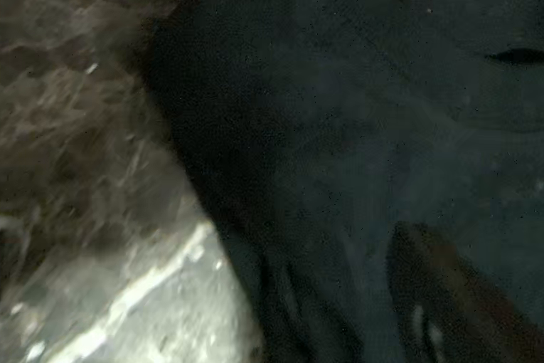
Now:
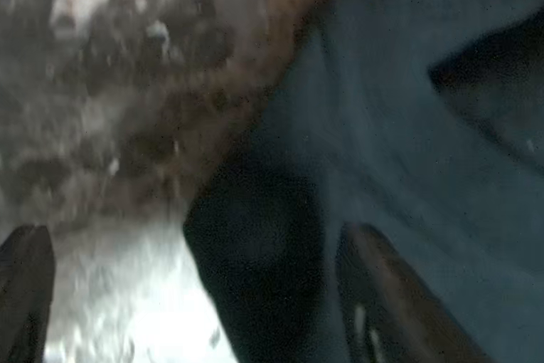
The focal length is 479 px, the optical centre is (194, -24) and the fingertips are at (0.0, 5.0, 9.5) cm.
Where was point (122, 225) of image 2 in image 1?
[91, 121]
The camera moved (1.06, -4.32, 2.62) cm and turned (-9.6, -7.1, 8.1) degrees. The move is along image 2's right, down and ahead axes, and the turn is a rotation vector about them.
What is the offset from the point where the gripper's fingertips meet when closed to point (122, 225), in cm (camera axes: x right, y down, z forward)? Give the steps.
Same point in image 1: (91, 121)
Lens distortion: small
With the camera's turn undone = (91, 121) rotated by (9.6, 7.1, -8.1) degrees = (169, 44)
Disparity in y = 44 − 225 = -181 px
Pixels from centre = 44 − (-24) = 68 px
Depth = (focal length × move down − pixels from centre × move ahead) / disparity = (479 × (-4.32) − 68 × 2.62) / (-181) = (-2069.28 − 178.16) / (-181) = -2247.44 / (-181) = 12.4 cm
Right of the camera ≈ -1.9 cm
Down from the camera ≈ 6.1 cm
From the fingertips = (right, down, depth) − fingertips = (-1.9, 6.1, 12.4) − (0.0, 5.0, 9.5) = (-1.9, 1.1, 2.9) cm
Would the fingertips close on that exact spot? no
